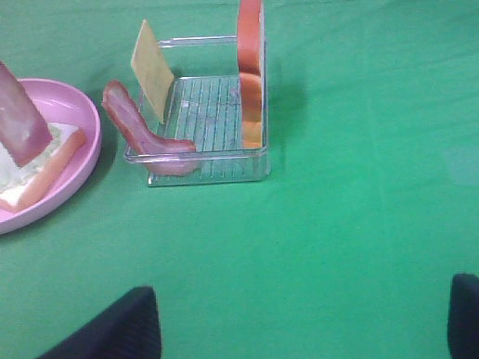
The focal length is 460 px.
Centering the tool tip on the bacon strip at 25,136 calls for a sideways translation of 23 centimetres to the left.
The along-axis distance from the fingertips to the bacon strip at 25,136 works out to 31 centimetres.
